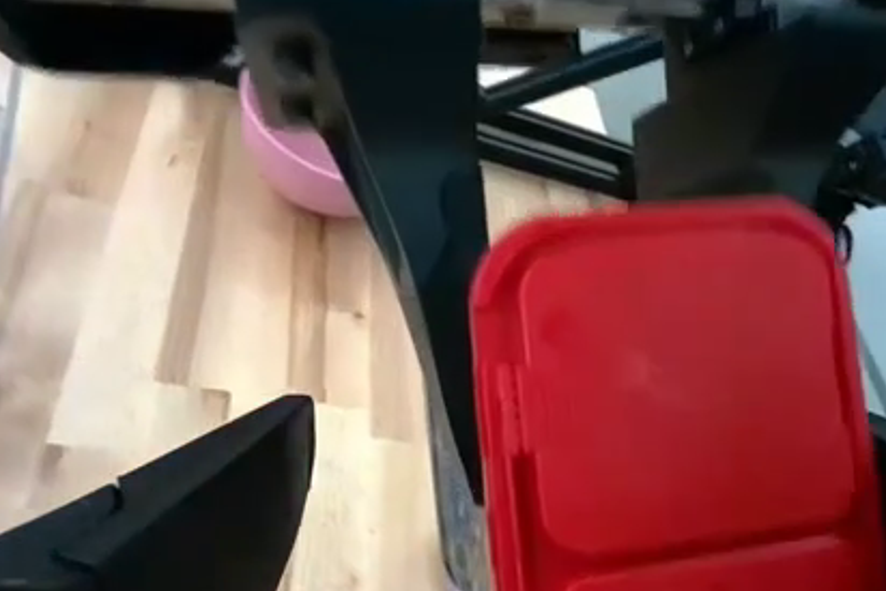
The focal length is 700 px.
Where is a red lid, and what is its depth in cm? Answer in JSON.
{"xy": [684, 521], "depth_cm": 7.6}
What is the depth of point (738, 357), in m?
0.079
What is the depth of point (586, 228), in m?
0.078
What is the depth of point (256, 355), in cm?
44.1
